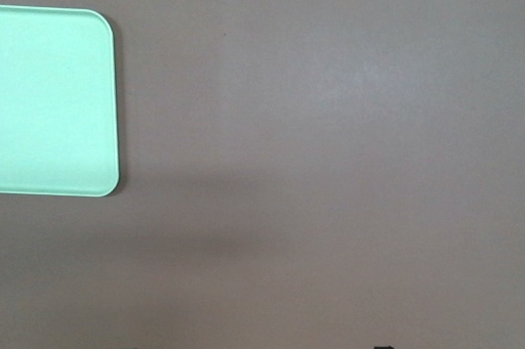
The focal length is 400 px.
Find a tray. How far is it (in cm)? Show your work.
Location: (36, 102)
Opposite edges: (35, 7), (35, 193)
Span in the image = 193 − 7 = 186 px
Real span ≈ 26.8 cm
Depth = focal length × real span / span in the image = 400 × 26.8 / 186 = 57.6 cm
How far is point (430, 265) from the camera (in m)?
0.64
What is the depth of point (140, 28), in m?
0.56
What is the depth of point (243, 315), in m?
0.66
